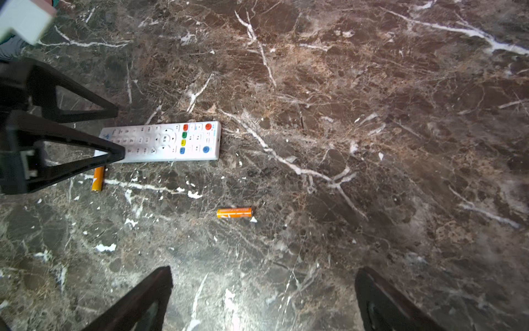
- Is the statement 'the remote control is to the left of the gripper, as the camera sees it' true or false? Format: JSON
- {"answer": "true"}
- Taking the top-left corner as the origin, which would have the minimum y pixel coordinate, the orange battery seen at (232, 213) or the remote control? Format: JSON
- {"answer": "the remote control"}
- A hand reaching in from which edge of the photo is less likely to knock the remote control, left or right? Format: JSON
- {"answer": "right"}
